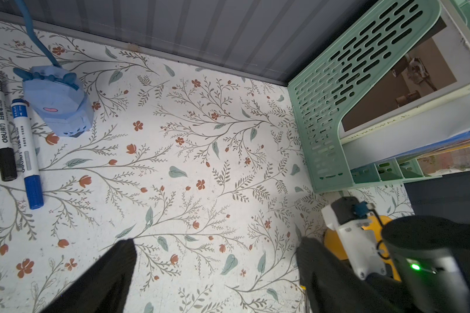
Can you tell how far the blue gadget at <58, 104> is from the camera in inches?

9 in

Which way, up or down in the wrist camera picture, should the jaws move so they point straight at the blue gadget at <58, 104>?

up

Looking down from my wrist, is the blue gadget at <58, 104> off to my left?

yep

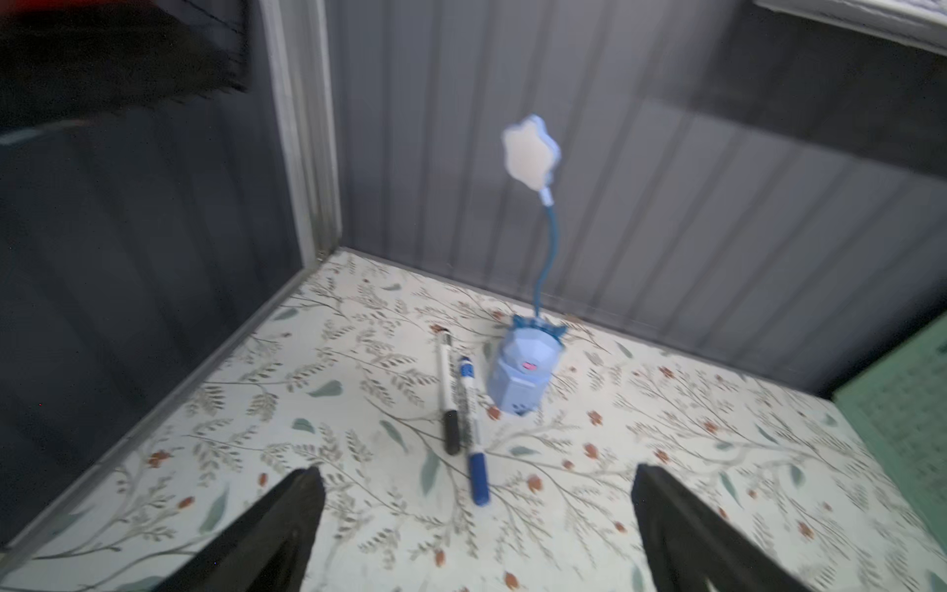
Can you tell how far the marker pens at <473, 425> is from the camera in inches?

12 in

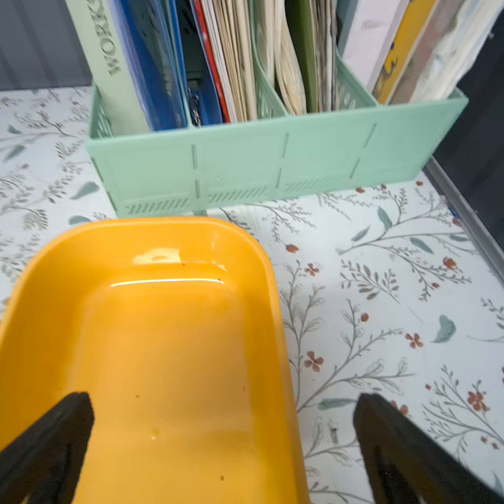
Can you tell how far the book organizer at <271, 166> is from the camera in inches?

11 in

